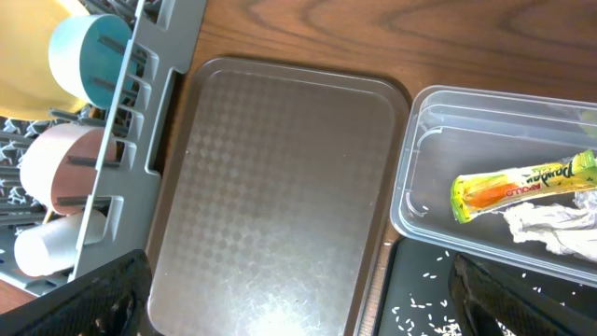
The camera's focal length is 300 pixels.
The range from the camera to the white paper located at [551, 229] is 286 millimeters.
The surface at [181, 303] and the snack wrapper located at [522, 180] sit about 437 millimeters from each other.
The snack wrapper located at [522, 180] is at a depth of 297 millimeters.
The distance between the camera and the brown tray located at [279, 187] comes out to 394 millimeters.
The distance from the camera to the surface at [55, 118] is 415 millimeters.
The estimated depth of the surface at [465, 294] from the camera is 90 millimeters.
